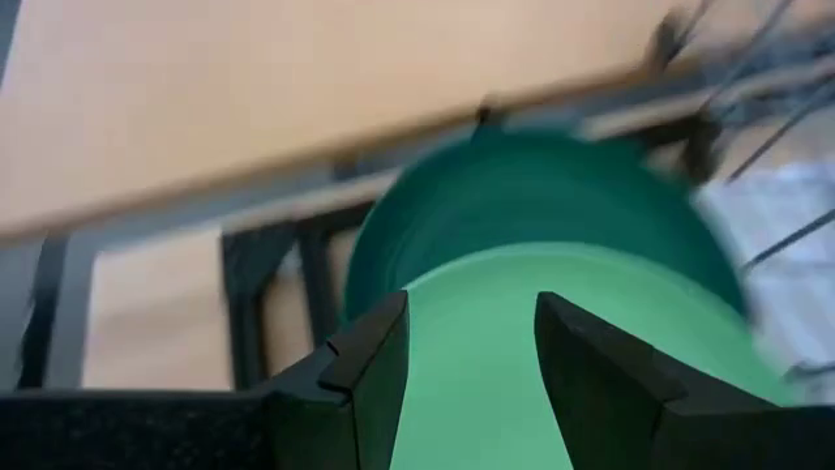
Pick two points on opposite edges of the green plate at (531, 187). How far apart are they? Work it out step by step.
Physical size ≈ 22.1 cm
Edges: (364, 227), (700, 220)
Size in pixels = sqrt((700 - 364)^2 + (227 - 220)^2) = 336 px
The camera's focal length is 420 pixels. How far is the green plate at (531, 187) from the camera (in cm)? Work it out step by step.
Depth = focal length * physical size / size in pixels = 420 * 22.1 / 336 = 27.6 cm
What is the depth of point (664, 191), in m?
0.283
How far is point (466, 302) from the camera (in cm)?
23.4
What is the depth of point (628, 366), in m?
0.067
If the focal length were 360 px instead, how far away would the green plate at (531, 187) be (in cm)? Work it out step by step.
Depth = focal length * physical size / size in pixels = 360 * 22.1 / 336 = 23.7 cm
